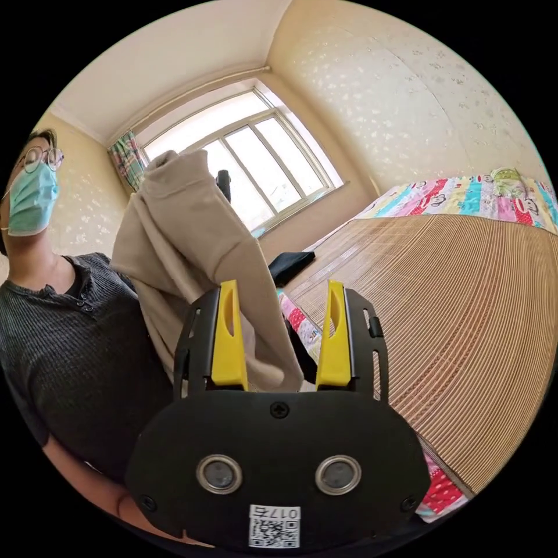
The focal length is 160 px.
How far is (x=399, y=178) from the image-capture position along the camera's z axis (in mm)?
1185

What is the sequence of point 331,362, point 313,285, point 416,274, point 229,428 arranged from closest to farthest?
point 229,428 < point 331,362 < point 416,274 < point 313,285

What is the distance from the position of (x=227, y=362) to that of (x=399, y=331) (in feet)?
1.36

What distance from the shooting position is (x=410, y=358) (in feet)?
0.86

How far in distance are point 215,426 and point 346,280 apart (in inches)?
27.27

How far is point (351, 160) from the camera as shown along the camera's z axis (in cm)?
154.8

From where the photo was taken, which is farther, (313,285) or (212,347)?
(313,285)

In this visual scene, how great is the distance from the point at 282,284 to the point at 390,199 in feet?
3.91

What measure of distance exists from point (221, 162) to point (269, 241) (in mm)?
1161

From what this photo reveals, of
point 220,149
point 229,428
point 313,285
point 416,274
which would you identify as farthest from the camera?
point 220,149

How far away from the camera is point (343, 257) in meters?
0.84

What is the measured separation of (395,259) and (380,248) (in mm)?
151

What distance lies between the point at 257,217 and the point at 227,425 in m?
1.92

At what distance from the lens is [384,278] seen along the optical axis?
20.19 inches

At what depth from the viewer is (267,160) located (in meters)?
1.63

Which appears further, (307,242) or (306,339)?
(307,242)

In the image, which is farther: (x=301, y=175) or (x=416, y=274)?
(x=301, y=175)

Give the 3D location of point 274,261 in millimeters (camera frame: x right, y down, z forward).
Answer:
(-49, -183, 1204)

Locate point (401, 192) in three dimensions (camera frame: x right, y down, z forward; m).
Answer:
(1.069, -0.829, 1.060)

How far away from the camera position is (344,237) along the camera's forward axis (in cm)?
105.3

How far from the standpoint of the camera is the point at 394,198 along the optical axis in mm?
1067

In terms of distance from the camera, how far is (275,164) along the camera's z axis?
165.4 centimetres

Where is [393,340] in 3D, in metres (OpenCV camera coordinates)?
(0.267, 0.127, 0.321)
